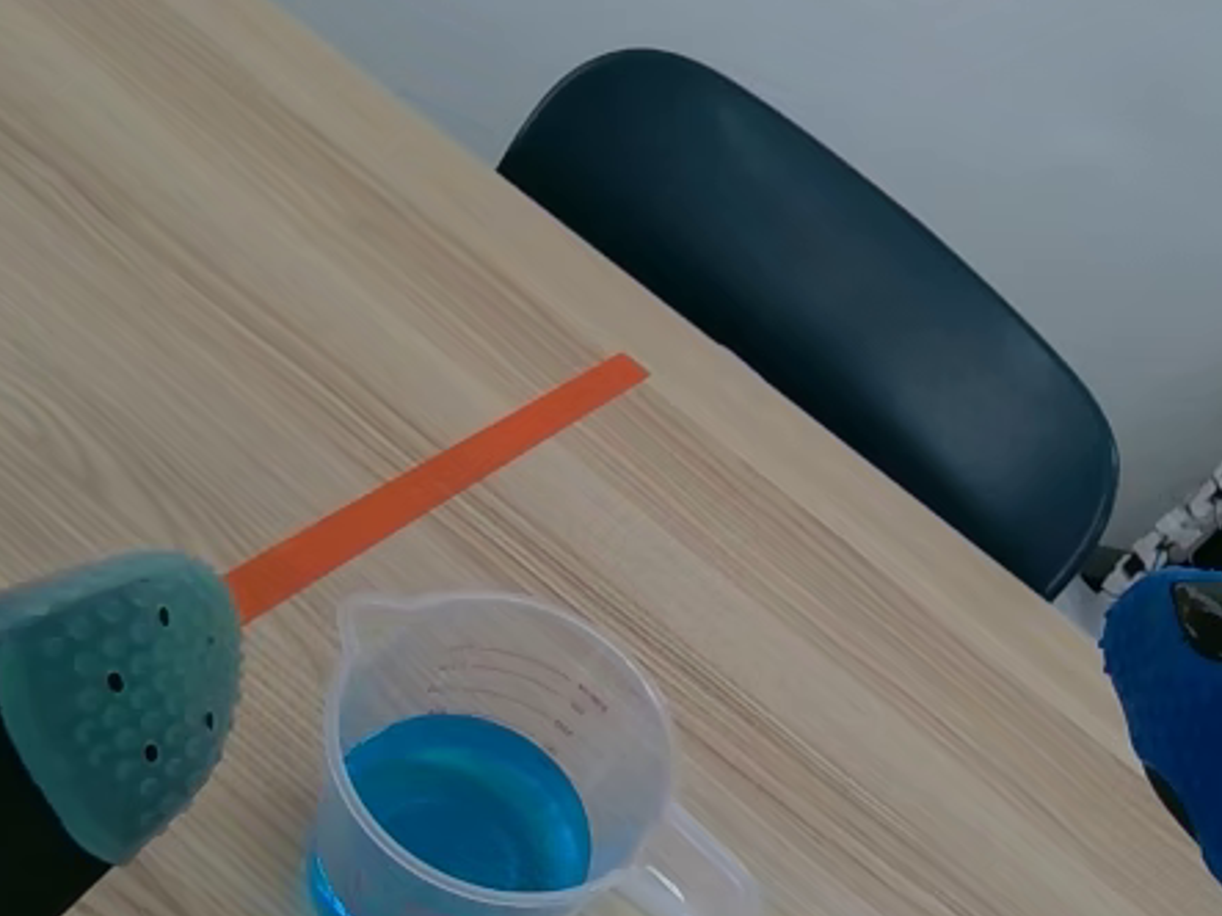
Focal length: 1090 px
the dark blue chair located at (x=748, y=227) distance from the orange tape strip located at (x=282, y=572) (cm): 38.4
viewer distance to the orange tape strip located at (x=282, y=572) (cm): 37.8
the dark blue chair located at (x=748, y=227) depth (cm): 65.8
